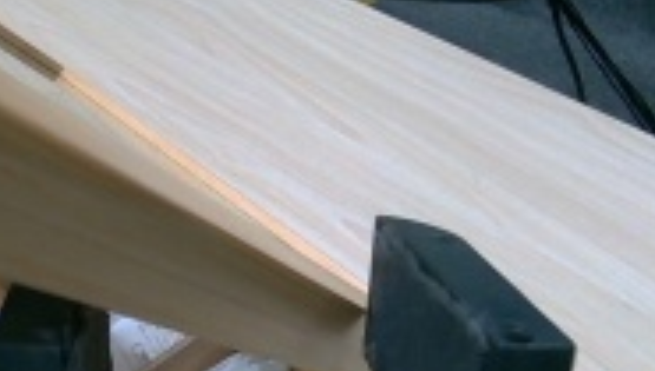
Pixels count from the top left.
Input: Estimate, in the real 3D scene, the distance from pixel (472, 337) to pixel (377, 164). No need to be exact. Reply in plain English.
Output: The distance separating pixel (472, 337) and pixel (377, 164) is roughly 35 cm.
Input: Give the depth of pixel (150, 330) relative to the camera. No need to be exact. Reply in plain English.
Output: Relative to the camera, pixel (150, 330) sits at a depth of 26 cm.
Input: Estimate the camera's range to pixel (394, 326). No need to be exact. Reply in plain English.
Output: The distance from the camera to pixel (394, 326) is 9 cm.
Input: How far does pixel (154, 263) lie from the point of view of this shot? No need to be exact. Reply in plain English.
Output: The distance between the lens and pixel (154, 263) is 7 cm.
